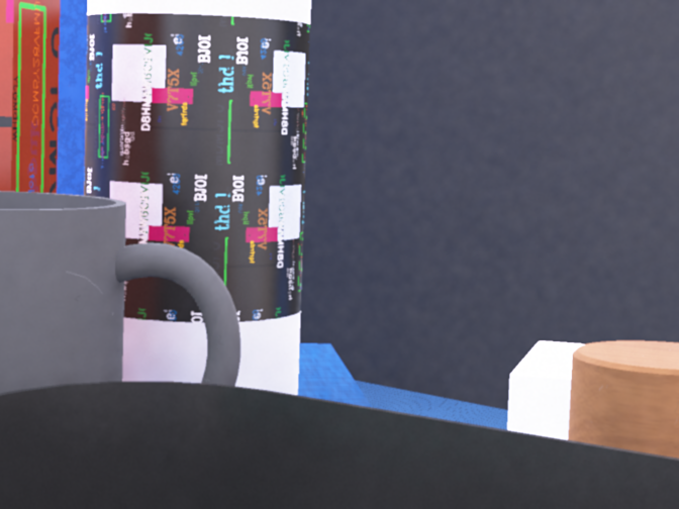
Input: Give me the depth of the surface at (421,484). I need it in centimeters.
Output: 38.4 cm
Input: what depth is the surface at (188,224) at
I need it in centimeters.
Output: 57.0 cm
Input: Please report the distance between the lens and the surface at (90,57). I need it in centimeters.
Output: 59.0 cm
